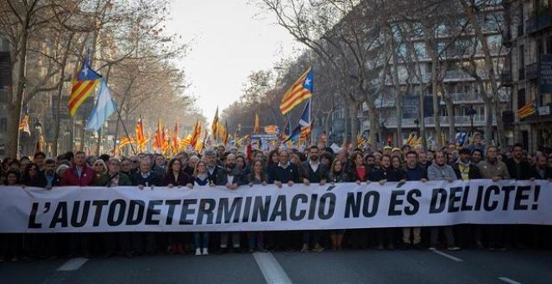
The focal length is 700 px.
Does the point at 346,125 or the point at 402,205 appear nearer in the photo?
the point at 402,205

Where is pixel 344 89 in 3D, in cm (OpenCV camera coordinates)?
(450, -345, 4616)

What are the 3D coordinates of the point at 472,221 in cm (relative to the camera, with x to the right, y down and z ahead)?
(338, 138, 1205)

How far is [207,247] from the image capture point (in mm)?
11664

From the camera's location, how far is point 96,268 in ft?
33.3

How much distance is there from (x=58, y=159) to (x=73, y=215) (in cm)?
318

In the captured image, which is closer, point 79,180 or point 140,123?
point 79,180

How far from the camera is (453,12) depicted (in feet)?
96.2

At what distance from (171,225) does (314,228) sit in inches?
94.1

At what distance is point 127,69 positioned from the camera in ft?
131

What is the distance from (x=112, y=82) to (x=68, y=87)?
482 centimetres

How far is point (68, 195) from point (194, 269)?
2.93 meters

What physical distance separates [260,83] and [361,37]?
39632 mm

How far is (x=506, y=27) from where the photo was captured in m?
47.2

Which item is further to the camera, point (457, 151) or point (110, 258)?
point (457, 151)

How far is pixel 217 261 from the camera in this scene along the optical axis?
1066cm

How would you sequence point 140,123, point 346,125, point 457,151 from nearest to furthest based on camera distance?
point 457,151
point 140,123
point 346,125

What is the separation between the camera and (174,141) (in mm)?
37844

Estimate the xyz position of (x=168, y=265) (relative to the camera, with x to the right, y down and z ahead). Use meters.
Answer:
(-1.60, 1.83, 10.40)

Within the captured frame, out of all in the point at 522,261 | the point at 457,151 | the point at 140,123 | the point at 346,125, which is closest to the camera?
the point at 522,261

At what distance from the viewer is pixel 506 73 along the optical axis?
50.6 m

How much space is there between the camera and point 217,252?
1171 cm

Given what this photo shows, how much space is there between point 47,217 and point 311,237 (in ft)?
14.6
